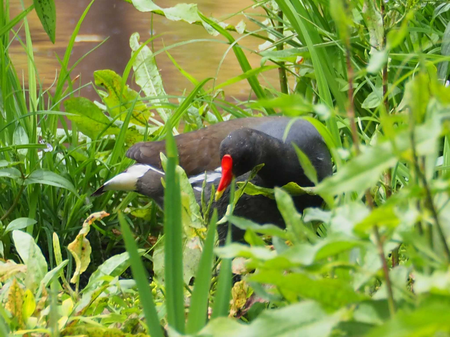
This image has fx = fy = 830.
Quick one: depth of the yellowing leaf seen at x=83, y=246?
79.3 cm
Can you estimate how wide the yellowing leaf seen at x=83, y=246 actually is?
2.0 cm
